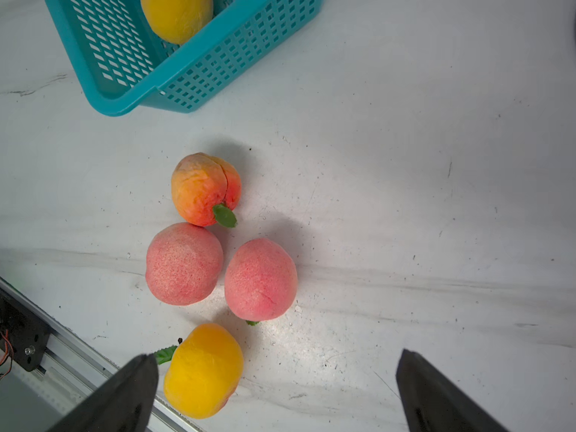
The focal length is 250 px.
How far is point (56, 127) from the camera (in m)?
0.365
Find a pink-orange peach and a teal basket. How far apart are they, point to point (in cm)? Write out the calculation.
Pink-orange peach: at (185, 257), depth ≈ 23.7 cm
Teal basket: at (133, 69), depth ≈ 27.0 cm
Offset in the image plane ≈ 19.6 cm
Depth offset = 27.0 - 23.7 = 3.3 cm
Total distance = √(offset in the image plane² + depth offset²) = √(19.6² + 3.3²) = 19.9 cm
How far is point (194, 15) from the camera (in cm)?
26.0
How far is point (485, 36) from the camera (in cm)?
23.5
